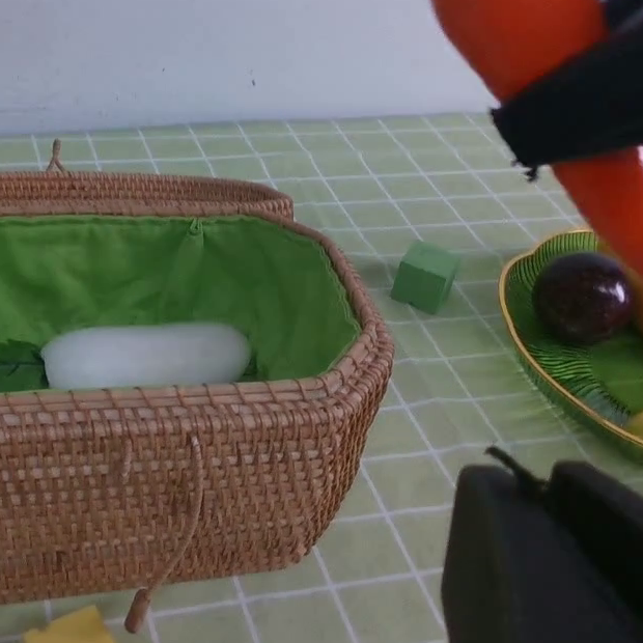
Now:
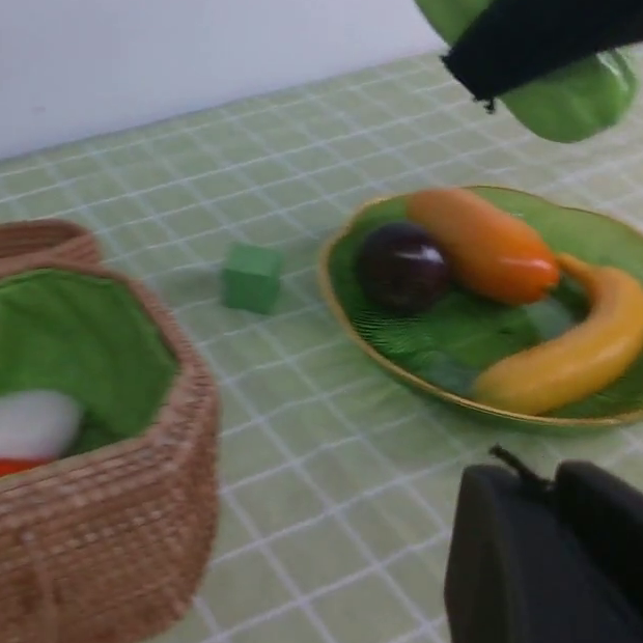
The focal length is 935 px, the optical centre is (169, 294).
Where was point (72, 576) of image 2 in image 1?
[221, 491]
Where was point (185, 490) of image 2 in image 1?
[343, 439]
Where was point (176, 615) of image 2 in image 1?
[295, 557]
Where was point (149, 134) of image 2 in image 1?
[345, 125]
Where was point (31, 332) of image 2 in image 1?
[216, 273]
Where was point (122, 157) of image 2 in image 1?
[315, 141]
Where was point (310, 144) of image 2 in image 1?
[504, 166]
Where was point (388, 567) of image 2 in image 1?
hidden
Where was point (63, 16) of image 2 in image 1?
out of view
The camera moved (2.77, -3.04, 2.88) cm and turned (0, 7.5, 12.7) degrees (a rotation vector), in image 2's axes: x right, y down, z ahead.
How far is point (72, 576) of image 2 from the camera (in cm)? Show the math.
In image 1: (221, 491)
Lens distortion: small
Corrected for the turn = (221, 491) rotated by (0, -7.5, -12.7) degrees = (141, 488)
Disparity in y = 488 - 576 = -88 px
Pixels from centre = 488 - 294 = 194 px
Depth = (focal length · move down - pixels from centre · move ahead) / disparity = (935 · (-3.04) - 194 · 2.88) / (-88) = (-2842.4 - 558.72) / (-88) = -3401.12 / (-88) = 38.6 cm
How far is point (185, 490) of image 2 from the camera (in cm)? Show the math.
In image 1: (343, 439)
Lens distortion: small
Corrected for the turn = (343, 439) rotated by (0, -7.5, -12.7) degrees = (247, 409)
Disparity in y = 409 - 490 = -81 px
Pixels from centre = 409 - 294 = 115 px
Depth = (focal length · move down - pixels from centre · move ahead) / disparity = (935 · (-3.04) - 115 · 2.88) / (-81) = (-2842.4 - 331.2) / (-81) = -3173.6 / (-81) = 39.2 cm
